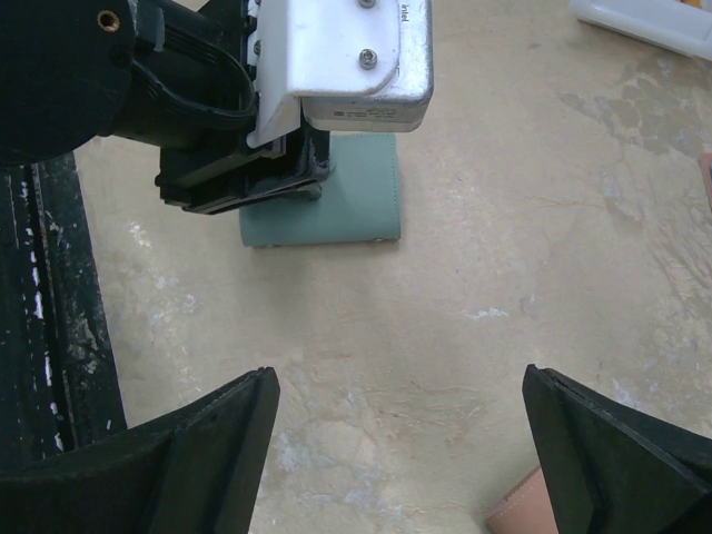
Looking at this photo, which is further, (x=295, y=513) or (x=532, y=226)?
(x=532, y=226)

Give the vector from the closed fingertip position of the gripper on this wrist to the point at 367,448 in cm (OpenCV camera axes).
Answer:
(-0.6, 7.0, 13.9)

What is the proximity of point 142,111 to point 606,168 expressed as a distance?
307 mm

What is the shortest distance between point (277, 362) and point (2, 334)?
0.576 feet

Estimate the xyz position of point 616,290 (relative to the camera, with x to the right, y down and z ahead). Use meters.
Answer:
(0.175, 0.016, 0.306)

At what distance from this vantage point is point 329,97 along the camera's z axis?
5.77 inches

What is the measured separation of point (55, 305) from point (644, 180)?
41.9 cm

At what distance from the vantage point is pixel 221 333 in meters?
0.319

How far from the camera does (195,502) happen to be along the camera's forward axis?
0.309ft

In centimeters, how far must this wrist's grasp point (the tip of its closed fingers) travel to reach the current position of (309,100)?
9.3

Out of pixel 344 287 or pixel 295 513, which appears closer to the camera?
pixel 295 513

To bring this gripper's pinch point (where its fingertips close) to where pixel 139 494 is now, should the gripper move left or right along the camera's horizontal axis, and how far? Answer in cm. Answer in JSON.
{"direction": "left", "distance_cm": 4.6}

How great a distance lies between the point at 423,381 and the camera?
29.6 cm

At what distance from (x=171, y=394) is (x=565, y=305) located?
0.256 metres

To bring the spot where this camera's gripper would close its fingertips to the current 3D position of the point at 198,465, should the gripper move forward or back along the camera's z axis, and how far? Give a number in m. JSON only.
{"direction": "back", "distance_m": 0.049}

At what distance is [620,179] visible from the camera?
33.7 centimetres

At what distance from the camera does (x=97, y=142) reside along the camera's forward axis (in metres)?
0.384

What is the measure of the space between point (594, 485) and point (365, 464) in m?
0.207

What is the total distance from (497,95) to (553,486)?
326 mm

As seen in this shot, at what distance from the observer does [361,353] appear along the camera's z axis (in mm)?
306

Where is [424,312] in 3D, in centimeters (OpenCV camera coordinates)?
(4.5, 2.9, 31.2)

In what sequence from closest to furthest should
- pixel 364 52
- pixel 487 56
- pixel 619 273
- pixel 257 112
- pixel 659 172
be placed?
pixel 364 52
pixel 257 112
pixel 619 273
pixel 659 172
pixel 487 56

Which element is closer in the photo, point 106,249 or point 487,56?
point 106,249

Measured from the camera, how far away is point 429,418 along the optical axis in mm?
287

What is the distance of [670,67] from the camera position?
1.219ft

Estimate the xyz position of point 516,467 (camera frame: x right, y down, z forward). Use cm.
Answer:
(9.4, 11.7, 27.2)

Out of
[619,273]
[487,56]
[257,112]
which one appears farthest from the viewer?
[487,56]
